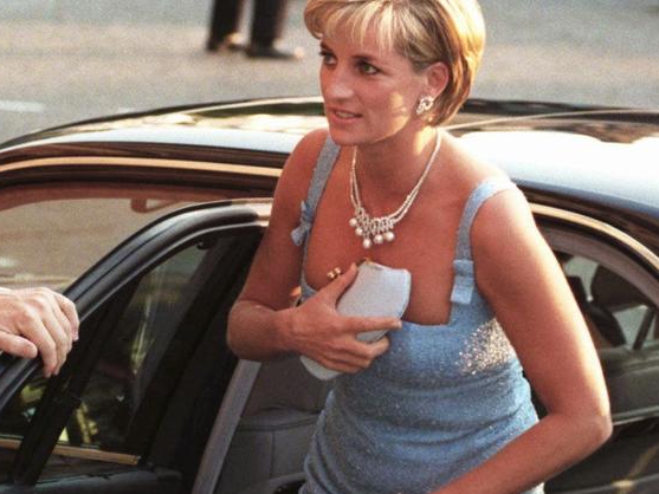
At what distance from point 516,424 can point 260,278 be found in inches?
18.5

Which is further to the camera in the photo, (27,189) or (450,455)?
(27,189)

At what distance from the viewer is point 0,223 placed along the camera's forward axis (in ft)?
22.7

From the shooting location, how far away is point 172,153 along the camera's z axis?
5.52 m

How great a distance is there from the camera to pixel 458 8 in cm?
417

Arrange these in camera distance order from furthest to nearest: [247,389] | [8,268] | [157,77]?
1. [157,77]
2. [8,268]
3. [247,389]

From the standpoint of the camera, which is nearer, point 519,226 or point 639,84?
point 519,226

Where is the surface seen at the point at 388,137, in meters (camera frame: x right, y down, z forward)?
(0.08, -0.14, 4.28)

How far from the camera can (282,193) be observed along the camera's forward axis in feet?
15.0

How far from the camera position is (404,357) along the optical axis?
4275mm

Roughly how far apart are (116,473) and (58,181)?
73 centimetres

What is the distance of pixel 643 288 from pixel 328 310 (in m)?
0.49

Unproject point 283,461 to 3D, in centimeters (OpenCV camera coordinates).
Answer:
(-7, 35, 545)

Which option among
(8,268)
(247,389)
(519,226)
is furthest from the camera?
(8,268)

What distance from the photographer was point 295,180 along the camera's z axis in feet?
15.0

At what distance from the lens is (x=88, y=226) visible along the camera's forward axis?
704cm

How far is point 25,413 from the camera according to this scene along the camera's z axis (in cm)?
490

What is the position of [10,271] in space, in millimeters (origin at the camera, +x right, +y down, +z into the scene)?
(-682, 52, 7209)

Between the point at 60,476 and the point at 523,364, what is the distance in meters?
1.05

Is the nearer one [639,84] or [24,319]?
[24,319]

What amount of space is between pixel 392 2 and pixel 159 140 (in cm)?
155

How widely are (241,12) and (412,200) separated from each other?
18570 mm

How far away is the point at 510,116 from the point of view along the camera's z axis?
5926mm
